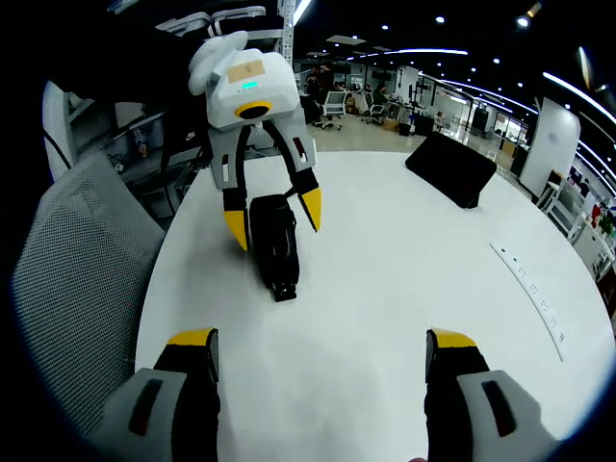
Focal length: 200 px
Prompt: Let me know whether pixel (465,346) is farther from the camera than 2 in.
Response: yes

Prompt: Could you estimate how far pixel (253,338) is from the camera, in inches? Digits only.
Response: 7.0

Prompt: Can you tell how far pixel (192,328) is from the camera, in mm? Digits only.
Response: 177

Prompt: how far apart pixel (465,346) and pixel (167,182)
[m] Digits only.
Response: 1.579

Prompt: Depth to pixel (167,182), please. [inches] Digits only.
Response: 43.8

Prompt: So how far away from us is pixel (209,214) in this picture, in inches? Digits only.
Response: 13.0

